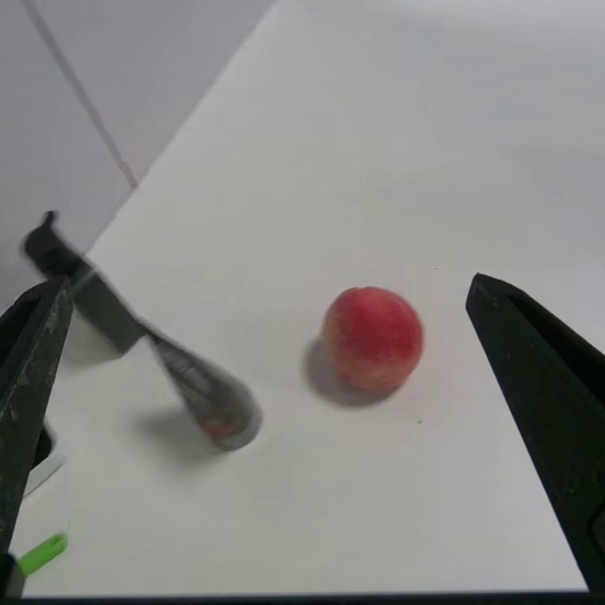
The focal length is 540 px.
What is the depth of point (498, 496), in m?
0.36
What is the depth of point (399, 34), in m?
0.64
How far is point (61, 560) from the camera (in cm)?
42.3
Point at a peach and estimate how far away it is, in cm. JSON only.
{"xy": [371, 337], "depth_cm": 37.5}
